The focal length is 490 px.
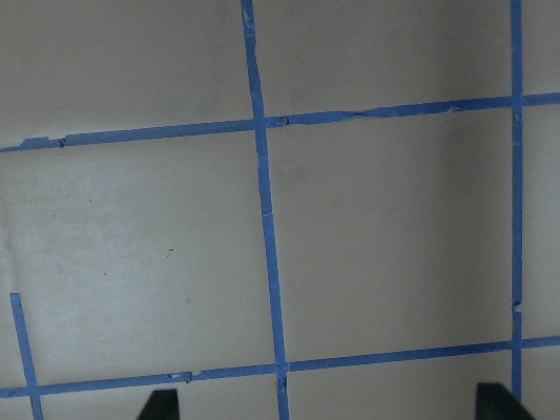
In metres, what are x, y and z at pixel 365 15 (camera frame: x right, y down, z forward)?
(0.076, -0.173, 0.438)

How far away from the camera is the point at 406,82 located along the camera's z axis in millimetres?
447

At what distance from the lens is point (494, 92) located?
0.45 metres

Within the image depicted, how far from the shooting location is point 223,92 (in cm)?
44.6

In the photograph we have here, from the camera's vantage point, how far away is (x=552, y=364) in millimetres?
493

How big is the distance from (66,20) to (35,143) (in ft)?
0.37

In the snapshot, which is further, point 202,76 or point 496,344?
point 496,344

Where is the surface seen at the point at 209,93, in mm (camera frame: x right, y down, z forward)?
(-64, -105, 446)

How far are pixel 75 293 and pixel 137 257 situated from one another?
0.231ft

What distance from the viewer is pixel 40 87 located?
442 millimetres

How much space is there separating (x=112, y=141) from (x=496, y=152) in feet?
1.17

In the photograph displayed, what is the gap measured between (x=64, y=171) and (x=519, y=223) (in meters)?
0.43

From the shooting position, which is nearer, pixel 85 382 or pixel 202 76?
pixel 202 76

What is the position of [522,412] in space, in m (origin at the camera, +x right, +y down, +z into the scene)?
(0.063, 0.052, 0.124)

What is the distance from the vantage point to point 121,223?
46.3 centimetres

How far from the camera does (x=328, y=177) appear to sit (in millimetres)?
460

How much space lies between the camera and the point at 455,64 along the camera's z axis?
1.462 feet

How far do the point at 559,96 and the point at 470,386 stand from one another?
299mm

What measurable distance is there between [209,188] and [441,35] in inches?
9.95

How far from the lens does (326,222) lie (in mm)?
467

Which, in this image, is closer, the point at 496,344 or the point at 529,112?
the point at 529,112
